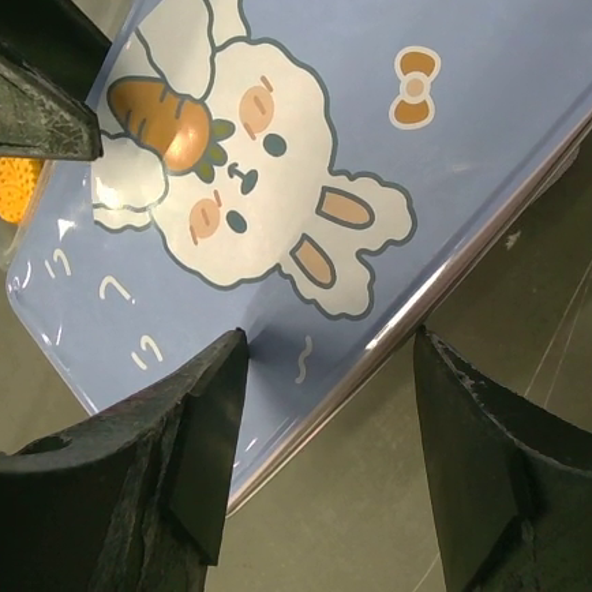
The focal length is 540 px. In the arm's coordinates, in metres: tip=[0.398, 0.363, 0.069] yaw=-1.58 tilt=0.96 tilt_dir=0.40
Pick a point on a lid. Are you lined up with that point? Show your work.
Lid: pixel (332, 113)
Where the gripper would land, going straight down: (331, 341)
Gap right in the picture ≈ 0.007 m
Gap up in the picture ≈ 0.059 m
Picture right, in the arm's axes = (cos(yaw), sin(yaw)) = (cos(-1.58), sin(-1.58)) = (-0.009, -1.000)
Picture up, in the arm's axes = (-sin(yaw), cos(yaw)) = (1.000, -0.009)
Move = gap right × picture right + gap up × picture up = 0.007 × (-0.009, -1.000) + 0.059 × (1.000, -0.009) = (0.059, -0.008) m
Goal = tip + move = (0.398, 0.363) + (0.059, -0.008) = (0.457, 0.355) m
Length of the move = √(0.059² + (-0.008)²) = 0.060 m
Lined up (within 0.02 m)? 0.060 ≥ 0.02, so no
